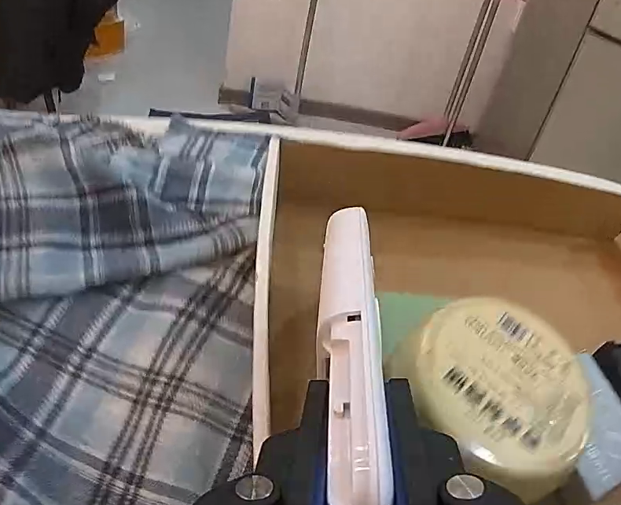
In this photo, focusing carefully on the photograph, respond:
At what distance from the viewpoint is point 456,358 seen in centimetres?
13.5

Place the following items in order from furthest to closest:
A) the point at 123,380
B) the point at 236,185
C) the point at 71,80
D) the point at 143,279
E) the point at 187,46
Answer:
1. the point at 187,46
2. the point at 71,80
3. the point at 236,185
4. the point at 143,279
5. the point at 123,380

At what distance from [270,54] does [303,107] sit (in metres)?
0.230

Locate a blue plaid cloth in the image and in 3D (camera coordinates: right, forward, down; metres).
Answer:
[5,336], at (-0.137, 0.182, 0.035)

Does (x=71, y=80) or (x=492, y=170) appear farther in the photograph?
(x=71, y=80)

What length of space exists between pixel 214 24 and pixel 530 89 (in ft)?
5.390

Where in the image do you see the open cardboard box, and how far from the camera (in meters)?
(516,202), 0.256 meters

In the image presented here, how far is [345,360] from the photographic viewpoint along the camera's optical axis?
0.358ft

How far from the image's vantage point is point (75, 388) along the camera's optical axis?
6.84 inches

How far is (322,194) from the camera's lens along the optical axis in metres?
0.247

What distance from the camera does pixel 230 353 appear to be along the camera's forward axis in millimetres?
196

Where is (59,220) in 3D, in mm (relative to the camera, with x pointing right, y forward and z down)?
(-121, 210, -16)

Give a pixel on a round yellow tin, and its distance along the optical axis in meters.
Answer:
[496,383], 0.132 meters

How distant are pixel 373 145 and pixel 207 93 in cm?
165.7

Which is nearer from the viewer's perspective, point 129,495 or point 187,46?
point 129,495

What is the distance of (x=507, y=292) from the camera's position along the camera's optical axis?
237 mm

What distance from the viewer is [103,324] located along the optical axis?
0.196 meters

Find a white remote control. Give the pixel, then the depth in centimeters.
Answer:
[350,359], 10.9 centimeters

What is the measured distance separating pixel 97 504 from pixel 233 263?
12.6cm

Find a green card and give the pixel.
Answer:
(409,308)

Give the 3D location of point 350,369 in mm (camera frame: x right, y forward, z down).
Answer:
(9, 106, 26)

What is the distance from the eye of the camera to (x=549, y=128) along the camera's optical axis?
1.157m
